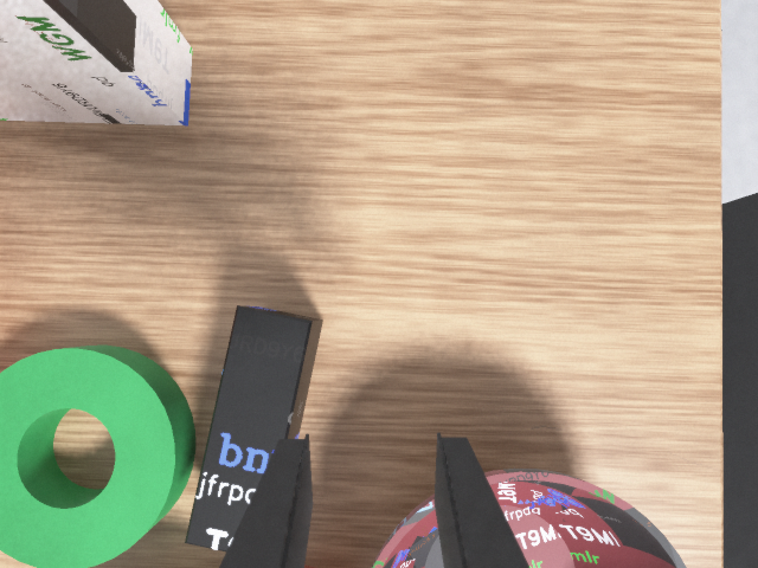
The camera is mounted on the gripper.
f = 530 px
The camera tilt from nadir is 3 deg.
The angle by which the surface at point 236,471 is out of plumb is 90 deg.
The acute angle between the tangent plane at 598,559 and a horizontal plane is 52 deg.
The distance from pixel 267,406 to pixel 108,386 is 5.6cm.
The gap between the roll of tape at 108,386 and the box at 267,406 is 1.1cm.
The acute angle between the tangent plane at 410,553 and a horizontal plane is 54 deg.
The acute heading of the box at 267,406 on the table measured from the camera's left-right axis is 78 deg.
